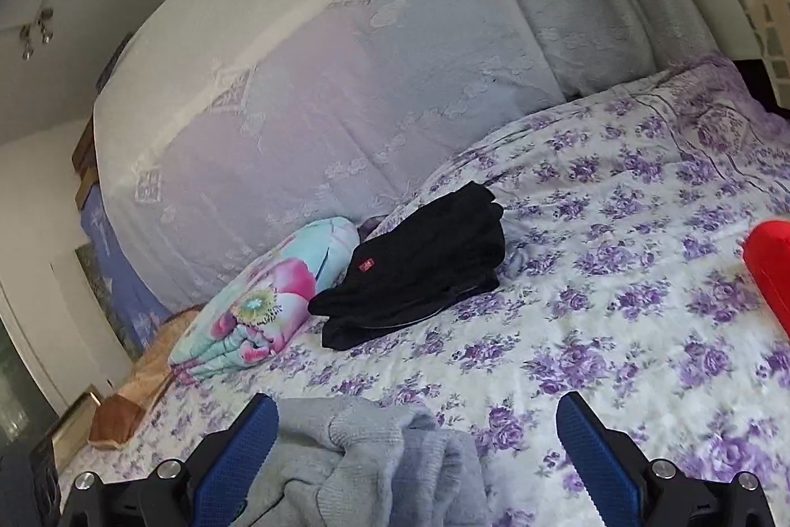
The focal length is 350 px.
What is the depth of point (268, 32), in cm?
64.3
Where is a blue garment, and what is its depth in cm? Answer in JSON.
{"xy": [134, 304], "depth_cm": 123.1}
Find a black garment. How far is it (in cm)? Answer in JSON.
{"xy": [443, 255], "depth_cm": 42.0}
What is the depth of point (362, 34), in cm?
61.9
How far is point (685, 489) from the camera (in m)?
0.052
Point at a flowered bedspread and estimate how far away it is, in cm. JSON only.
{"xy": [635, 191], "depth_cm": 45.1}
